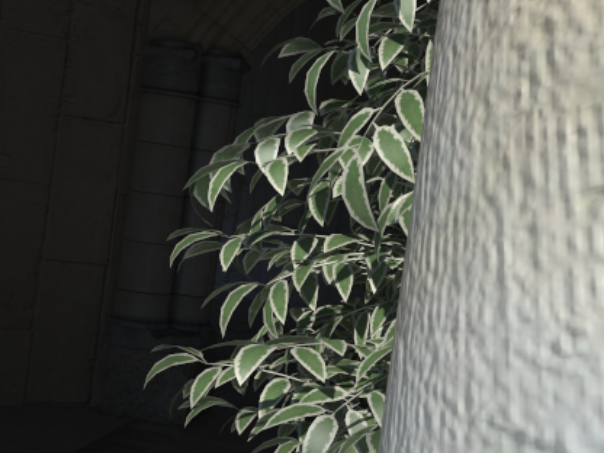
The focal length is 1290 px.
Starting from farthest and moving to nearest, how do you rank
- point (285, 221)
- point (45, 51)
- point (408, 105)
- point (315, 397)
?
point (285, 221) → point (45, 51) → point (315, 397) → point (408, 105)

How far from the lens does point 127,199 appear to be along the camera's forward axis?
6.23 metres

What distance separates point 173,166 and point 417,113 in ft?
16.0

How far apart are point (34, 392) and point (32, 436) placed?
0.66 meters

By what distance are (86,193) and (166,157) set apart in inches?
17.2

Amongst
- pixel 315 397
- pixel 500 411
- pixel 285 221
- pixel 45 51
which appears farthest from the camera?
pixel 285 221

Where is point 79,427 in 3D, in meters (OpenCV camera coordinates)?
(-0.97, 0.88, 5.72)

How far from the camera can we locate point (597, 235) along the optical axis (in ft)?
0.66

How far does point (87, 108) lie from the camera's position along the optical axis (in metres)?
6.08

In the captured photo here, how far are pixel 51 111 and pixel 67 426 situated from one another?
1.44 metres

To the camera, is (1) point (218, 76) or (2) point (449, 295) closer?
(2) point (449, 295)

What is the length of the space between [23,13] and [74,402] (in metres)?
1.83

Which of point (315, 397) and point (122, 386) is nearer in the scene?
point (315, 397)

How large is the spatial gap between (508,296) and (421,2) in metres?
10.7

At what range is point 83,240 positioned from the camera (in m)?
6.13

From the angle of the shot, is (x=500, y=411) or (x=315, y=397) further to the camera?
(x=315, y=397)

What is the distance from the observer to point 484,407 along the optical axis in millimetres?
222

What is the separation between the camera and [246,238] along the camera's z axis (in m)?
1.56

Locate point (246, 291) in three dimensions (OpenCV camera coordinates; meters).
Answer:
(-0.06, 0.07, 1.36)

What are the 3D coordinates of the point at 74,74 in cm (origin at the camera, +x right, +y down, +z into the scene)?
(-105, -70, 603)

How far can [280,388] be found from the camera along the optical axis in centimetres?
147

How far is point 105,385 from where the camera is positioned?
6.04 meters

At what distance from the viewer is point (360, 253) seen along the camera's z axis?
144 cm
